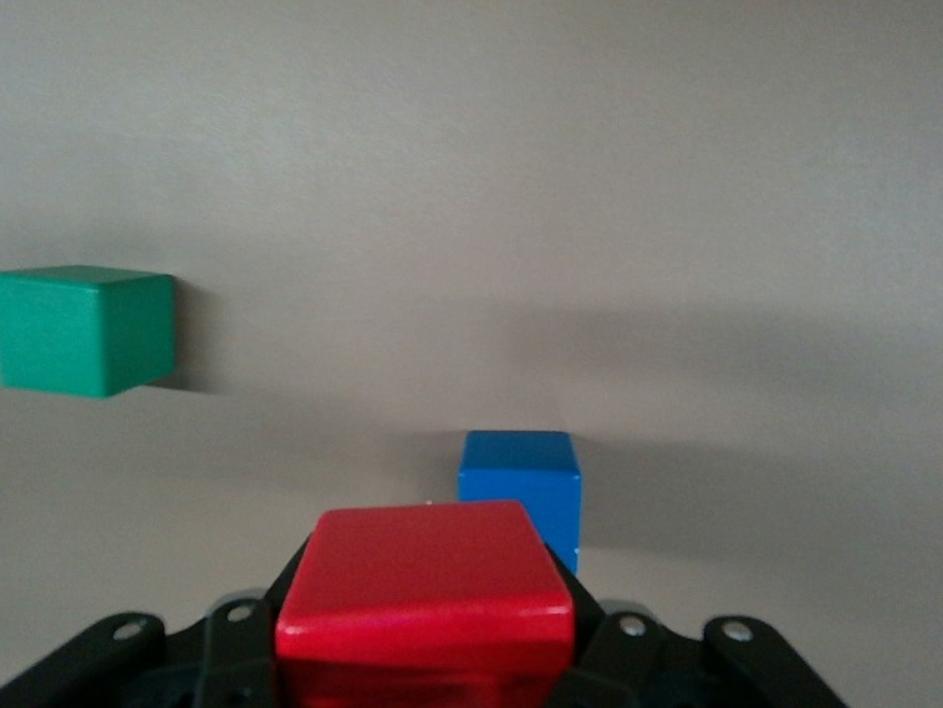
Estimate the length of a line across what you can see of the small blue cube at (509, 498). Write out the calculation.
True size ≈ 4.8 cm
Edge pixels: (459, 496), (580, 502)
Size in the image = √((580 - 459)² + (502 - 496)²) = 121 px
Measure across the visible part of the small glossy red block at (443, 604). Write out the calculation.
True size ≈ 5.4 cm
Edge pixels: (285, 604), (572, 604)
Size in the image = 572 - 285 = 287 px
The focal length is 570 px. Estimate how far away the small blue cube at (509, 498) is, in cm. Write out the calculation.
Distance = focal length × true size / size in the image = 570 × 4.8 / 121 = 22.6 cm
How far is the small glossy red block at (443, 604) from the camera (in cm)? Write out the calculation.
Distance = focal length × true size / size in the image = 570 × 5.4 / 287 = 10.7 cm
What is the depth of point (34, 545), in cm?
31.2
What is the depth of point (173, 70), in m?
0.254
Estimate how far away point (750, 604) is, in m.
0.286
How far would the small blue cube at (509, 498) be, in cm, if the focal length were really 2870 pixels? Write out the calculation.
Distance = focal length × true size / size in the image = 2870 × 4.8 / 121 = 113.9 cm
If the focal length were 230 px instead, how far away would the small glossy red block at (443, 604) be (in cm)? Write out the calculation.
Distance = focal length × true size / size in the image = 230 × 5.4 / 287 = 4.3 cm
